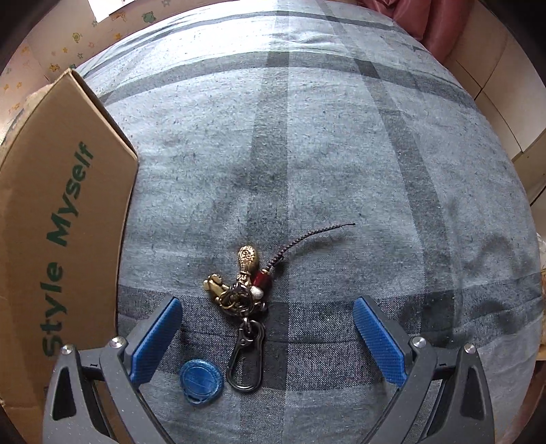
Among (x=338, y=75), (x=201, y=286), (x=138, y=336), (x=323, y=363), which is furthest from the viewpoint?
(x=338, y=75)

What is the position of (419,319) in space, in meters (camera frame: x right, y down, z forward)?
(0.095, 0.053, 0.101)

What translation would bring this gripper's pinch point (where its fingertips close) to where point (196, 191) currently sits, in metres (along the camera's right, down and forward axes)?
(-0.053, -0.069, 0.011)

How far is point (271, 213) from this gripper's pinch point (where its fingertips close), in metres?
0.051

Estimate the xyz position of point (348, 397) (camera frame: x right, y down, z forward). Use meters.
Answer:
(0.047, 0.095, 0.091)

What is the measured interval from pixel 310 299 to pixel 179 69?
1.066ft

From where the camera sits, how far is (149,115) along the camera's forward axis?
0.178 meters

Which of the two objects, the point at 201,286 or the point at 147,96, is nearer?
the point at 201,286

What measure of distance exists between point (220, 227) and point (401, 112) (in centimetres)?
20.8

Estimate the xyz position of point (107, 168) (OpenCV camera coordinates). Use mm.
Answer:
(-115, -49, 111)

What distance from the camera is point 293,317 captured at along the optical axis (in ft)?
0.365

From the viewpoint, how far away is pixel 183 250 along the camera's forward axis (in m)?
0.128

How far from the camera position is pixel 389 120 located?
0.152m

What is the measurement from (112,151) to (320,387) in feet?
0.687

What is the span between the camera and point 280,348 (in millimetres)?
107

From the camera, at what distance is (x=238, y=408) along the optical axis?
0.095 m

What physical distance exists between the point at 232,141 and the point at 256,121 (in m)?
0.029

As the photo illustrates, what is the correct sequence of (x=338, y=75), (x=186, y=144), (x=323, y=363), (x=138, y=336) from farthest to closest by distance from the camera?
(x=338, y=75) > (x=186, y=144) > (x=323, y=363) > (x=138, y=336)

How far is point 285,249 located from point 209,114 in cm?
14.5

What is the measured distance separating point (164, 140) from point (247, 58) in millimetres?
163

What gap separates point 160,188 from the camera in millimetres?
144

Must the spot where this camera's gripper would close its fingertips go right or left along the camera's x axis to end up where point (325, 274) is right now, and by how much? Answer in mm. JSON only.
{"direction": "right", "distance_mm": 31}

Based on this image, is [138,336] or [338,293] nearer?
[138,336]

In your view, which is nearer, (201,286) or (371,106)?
(201,286)

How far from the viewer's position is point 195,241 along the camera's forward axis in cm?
12.9

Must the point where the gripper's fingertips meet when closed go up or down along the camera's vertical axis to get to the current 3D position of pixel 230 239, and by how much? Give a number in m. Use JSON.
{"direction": "up", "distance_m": 0.035}

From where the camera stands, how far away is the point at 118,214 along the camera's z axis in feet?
0.420
